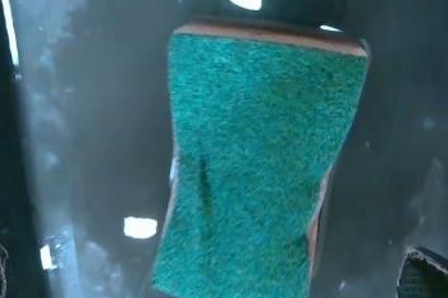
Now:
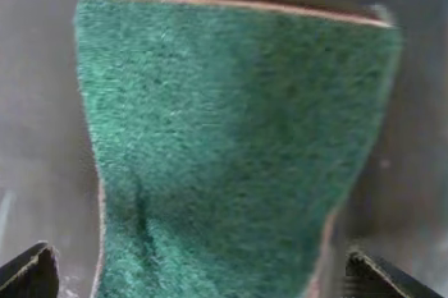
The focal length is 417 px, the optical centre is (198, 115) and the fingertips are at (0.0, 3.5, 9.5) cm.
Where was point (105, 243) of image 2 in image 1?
[178, 188]
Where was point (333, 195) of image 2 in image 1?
[326, 158]
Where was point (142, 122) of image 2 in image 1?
[207, 110]
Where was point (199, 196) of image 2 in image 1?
[241, 158]
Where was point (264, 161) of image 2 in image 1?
[282, 136]
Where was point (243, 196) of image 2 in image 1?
[269, 157]
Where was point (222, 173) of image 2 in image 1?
[255, 143]
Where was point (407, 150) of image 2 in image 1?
[385, 135]
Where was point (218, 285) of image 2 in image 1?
[251, 214]
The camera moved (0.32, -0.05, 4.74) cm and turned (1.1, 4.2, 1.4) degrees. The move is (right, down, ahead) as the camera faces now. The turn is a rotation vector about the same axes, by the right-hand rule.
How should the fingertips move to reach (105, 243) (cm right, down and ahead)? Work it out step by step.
In image 1: (178, 188)
Lens distortion: small
Corrected for the turn = (178, 188) rotated by (-1.1, -4.2, -1.4) degrees = (149, 198)
Shift in y = 198 - 243 = -45 px
Pixels from centre = 198 - 115 = 83 px
Depth = (focal length × move down - pixels from centre × move ahead) / shift = (417 × (-0.05) - 83 × 4.74) / (-45) = (-20.85 - 393.42) / (-45) = -414.27 / (-45) = 9.2 cm
Right of the camera = (x - centre x) × depth / focal length = (105 - 198) × 9.2 / 417 = -2.1 cm
Down from the camera = (y - centre y) × depth / focal length = (243 - 115) × 9.2 / 417 = 2.8 cm
From the fingertips = (right, down, depth) - fingertips = (-2.1, 2.8, 9.2) - (0.0, 3.5, 9.5) = (-2.1, -0.7, -0.3) cm
Between the fingers? maybe
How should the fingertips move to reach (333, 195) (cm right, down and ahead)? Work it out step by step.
In image 1: (326, 158)
Lens distortion: small
Corrected for the turn = (326, 158) rotated by (-1.1, -4.2, -1.4) degrees = (295, 162)
Shift in x = 295 - 333 = -38 px
Pixels from centre = 295 - 198 = 97 px
Depth = (focal length × move right - pixels from centre × move ahead) / shift = (417 × 0.32 - 97 × 4.74) / (-38) = (133.44 - 459.78) / (-38) = -326.34 / (-38) = 8.6 cm
Right of the camera = (x - centre x) × depth / focal length = (333 - 198) × 8.6 / 417 = 2.8 cm
Down from the camera = (y - centre y) × depth / focal length = (195 - 115) × 8.6 / 417 = 1.6 cm
From the fingertips = (right, down, depth) - fingertips = (2.8, 1.6, 8.6) - (0.0, 3.5, 9.5) = (2.8, -1.9, -0.9) cm
Between the fingers? no
